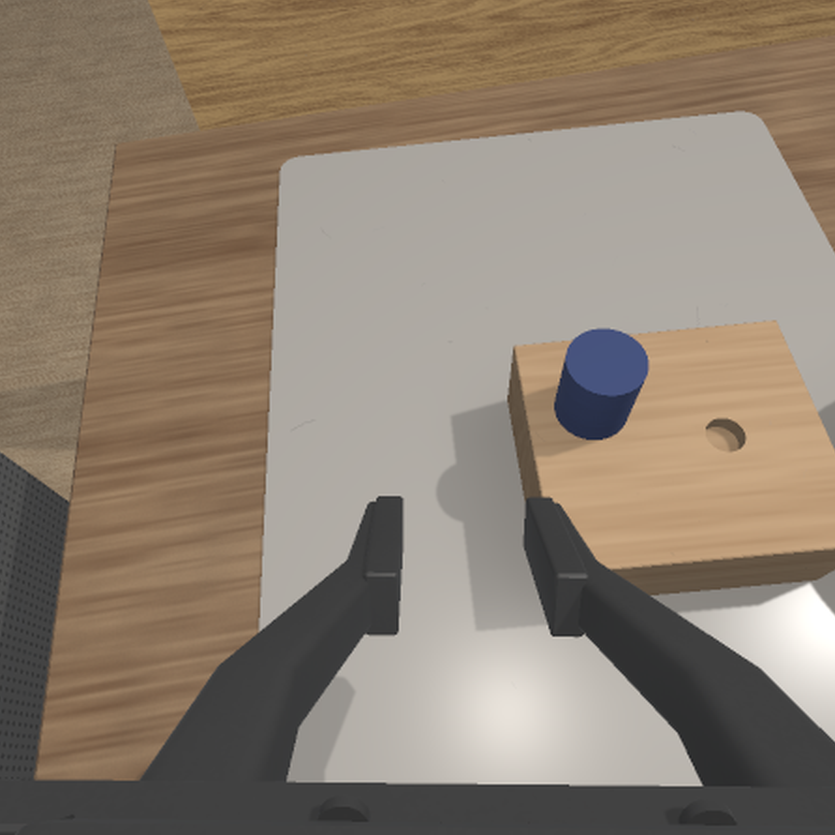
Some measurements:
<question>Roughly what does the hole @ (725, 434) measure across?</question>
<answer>Approx. 13 mm</answer>
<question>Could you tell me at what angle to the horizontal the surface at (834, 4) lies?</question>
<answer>Approx. 90 deg</answer>
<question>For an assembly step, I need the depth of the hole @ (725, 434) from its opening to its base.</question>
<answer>Approx. 6 mm</answer>
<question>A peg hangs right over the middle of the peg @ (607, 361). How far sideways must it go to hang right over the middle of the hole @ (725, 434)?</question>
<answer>Approx. 45 mm</answer>
